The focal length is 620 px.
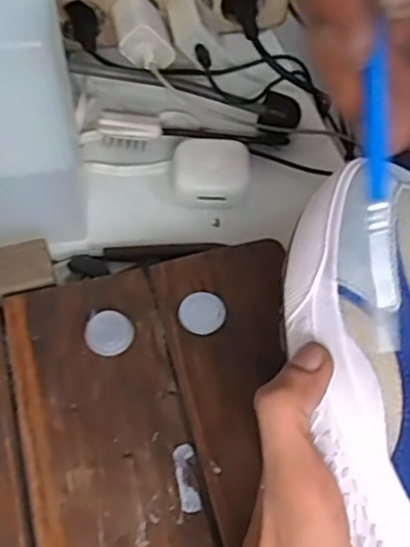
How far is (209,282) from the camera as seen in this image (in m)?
0.381

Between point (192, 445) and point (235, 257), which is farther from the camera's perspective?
point (235, 257)

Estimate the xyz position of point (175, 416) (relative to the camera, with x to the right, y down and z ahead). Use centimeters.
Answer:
(-1.7, 8.0, 34.4)

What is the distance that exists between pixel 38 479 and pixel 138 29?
12.84 inches

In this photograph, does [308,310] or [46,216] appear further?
[46,216]

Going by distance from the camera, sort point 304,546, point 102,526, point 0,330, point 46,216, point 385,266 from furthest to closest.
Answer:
point 46,216, point 0,330, point 102,526, point 385,266, point 304,546

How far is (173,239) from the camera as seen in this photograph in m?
0.448

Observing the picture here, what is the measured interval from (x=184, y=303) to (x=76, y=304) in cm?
6.6

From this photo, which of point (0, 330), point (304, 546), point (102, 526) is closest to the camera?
point (304, 546)

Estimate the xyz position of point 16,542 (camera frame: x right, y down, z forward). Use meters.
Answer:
(-0.096, 0.137, 0.306)

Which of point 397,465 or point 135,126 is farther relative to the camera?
point 135,126

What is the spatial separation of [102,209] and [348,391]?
0.262 meters

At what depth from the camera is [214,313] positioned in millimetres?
371

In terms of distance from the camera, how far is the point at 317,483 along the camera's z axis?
0.230 meters

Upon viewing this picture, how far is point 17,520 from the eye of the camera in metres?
0.310

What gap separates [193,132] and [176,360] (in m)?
0.197

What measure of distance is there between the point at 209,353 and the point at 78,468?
99 mm

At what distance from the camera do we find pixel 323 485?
0.230 metres

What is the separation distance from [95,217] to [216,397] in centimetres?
17.0

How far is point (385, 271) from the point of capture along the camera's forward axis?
26.1 cm

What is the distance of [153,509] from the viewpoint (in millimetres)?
318

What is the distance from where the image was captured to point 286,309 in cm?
27.4

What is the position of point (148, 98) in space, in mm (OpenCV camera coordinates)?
(-46, -141, 508)
